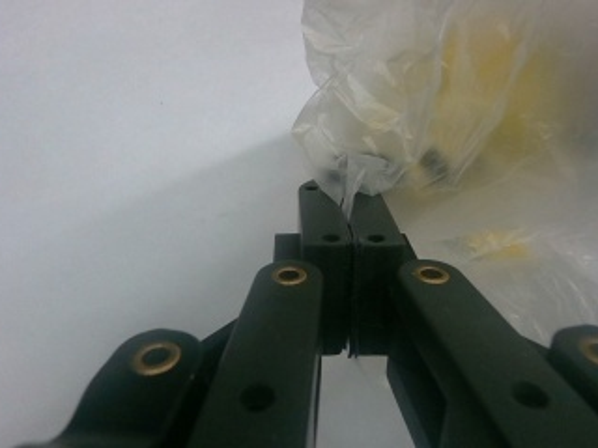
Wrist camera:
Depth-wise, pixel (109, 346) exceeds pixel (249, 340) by 70 millimeters.
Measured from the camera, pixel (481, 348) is 57 millimeters away.
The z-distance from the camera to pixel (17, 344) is 127 millimeters.
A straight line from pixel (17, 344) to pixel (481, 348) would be 134 millimeters long.
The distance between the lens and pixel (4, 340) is 127 millimeters.
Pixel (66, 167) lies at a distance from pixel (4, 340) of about 71 millimeters.
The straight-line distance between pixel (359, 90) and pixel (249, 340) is 79 millimeters.
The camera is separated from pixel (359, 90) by 113 millimeters.
